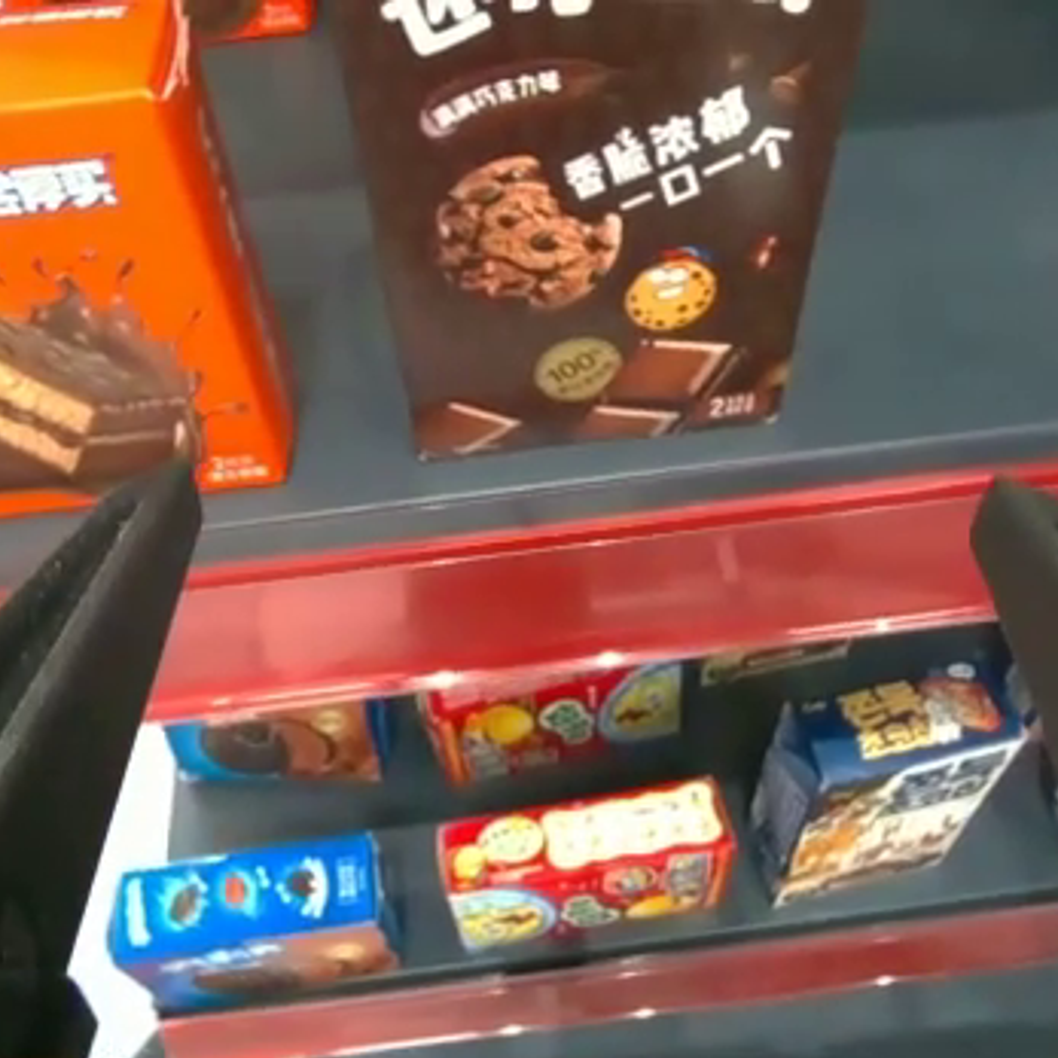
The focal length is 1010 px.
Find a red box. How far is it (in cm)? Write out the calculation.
Location: (571, 867)
Edge pixels: (447, 889), (732, 840)
Size in the image = sqrt((732 - 447)**2 + (889 - 840)**2) = 289 px
Physical size ~ 14.0 cm
Distance = focal length * physical size / size in the image = 1010 * 14.0 / 289 = 48.9 cm
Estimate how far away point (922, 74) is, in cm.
32.8
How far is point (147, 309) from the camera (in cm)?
18.5
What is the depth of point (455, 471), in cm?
22.7
